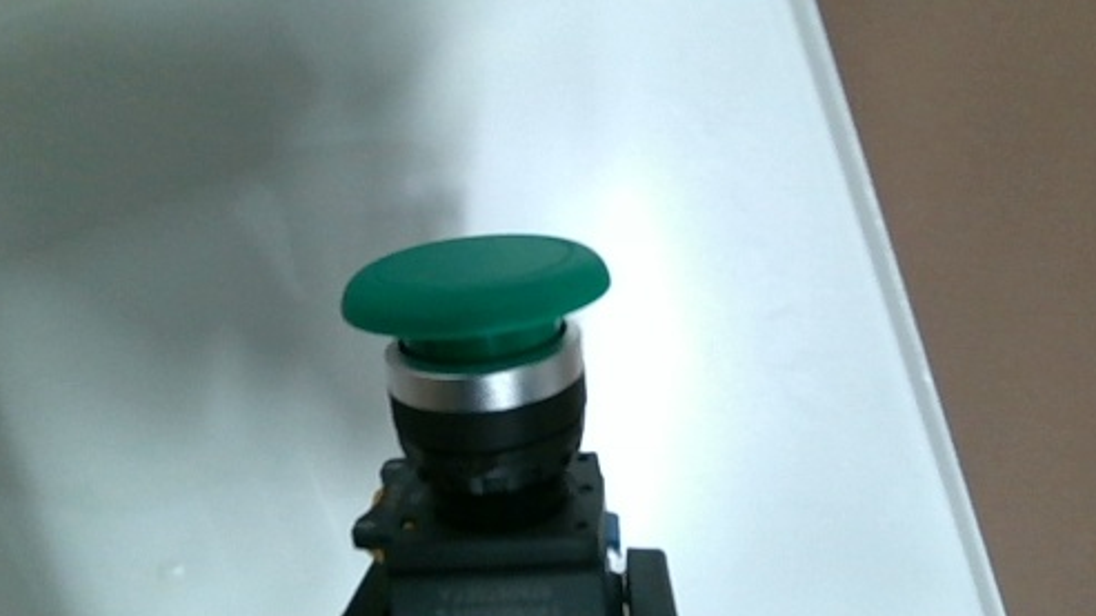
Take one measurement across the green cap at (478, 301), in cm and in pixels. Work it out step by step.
Physical size: about 3.7 cm
Edges: (343, 312), (604, 291)
Size in the image = sqrt((604 - 343)^2 + (312 - 291)^2) = 262 px
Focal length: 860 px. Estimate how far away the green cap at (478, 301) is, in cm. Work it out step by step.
Depth = focal length * physical size / size in the image = 860 * 3.7 / 262 = 12.1 cm
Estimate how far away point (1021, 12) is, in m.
0.296
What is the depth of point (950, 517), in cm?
28.0
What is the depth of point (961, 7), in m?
0.292
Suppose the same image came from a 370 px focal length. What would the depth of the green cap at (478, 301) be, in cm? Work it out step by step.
Depth = focal length * physical size / size in the image = 370 * 3.7 / 262 = 5.2 cm
